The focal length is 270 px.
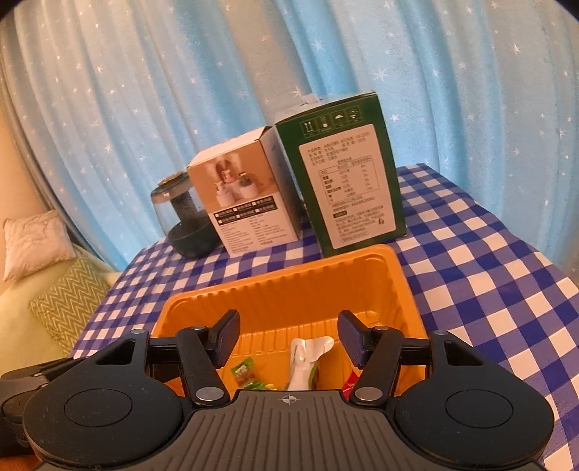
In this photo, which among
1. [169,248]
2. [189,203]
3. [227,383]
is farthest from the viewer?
[169,248]

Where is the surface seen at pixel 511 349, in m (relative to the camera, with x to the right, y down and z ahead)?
(0.211, 0.093, 0.178)

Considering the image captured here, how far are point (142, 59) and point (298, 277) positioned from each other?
2.566 feet

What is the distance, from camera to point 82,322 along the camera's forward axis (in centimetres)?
90.9

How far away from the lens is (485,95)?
0.42 meters

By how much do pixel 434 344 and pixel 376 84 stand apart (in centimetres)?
57.6

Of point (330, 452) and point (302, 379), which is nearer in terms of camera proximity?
point (330, 452)

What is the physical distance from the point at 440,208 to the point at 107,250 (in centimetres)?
144.1

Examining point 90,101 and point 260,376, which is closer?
point 260,376

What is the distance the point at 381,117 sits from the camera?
27.9cm

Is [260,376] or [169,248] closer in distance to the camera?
[260,376]

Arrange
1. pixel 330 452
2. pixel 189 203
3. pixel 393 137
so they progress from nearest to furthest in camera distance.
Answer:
pixel 330 452 → pixel 189 203 → pixel 393 137

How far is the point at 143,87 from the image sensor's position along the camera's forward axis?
61.6 centimetres

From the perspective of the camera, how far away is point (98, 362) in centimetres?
6.1

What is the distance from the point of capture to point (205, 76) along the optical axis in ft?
1.92

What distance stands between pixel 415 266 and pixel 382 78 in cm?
41.9

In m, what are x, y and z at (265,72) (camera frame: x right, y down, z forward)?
(-0.049, -0.373, 0.478)

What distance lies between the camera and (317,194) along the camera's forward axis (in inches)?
13.01

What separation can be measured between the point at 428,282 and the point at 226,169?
12.89 inches

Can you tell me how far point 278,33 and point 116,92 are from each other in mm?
584

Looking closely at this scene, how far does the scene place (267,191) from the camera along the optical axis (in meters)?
0.42

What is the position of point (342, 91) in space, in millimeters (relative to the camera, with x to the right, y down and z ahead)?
(131, -390, 572)

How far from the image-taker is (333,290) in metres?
0.28
